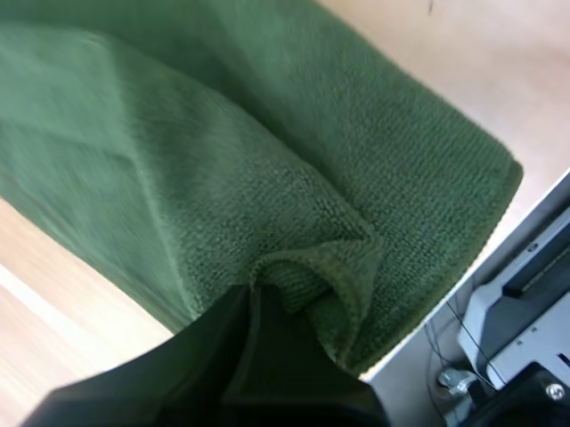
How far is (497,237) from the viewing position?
0.18 m

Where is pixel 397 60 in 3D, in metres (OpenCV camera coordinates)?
(0.054, -0.076, 0.173)

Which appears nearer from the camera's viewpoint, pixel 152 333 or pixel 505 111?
pixel 505 111

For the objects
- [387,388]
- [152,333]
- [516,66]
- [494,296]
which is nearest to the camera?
[516,66]

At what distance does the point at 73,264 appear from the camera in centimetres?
22.7

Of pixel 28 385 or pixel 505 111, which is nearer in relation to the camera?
pixel 505 111

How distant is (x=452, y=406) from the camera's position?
87.9 cm

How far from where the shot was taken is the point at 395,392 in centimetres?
90.6

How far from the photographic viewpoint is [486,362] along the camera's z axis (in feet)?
2.51

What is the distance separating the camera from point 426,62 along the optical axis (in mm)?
171

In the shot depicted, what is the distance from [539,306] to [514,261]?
104 mm

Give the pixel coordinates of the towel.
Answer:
(179, 160)

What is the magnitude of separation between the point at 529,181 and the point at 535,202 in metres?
0.01

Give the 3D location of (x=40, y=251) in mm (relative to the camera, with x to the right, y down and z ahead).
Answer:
(-168, 27, 230)

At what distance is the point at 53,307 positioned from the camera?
23.5 centimetres

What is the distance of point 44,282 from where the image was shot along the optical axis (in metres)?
0.23

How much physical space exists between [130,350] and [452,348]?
84.4 centimetres

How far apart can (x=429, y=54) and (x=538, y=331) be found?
30.52 inches
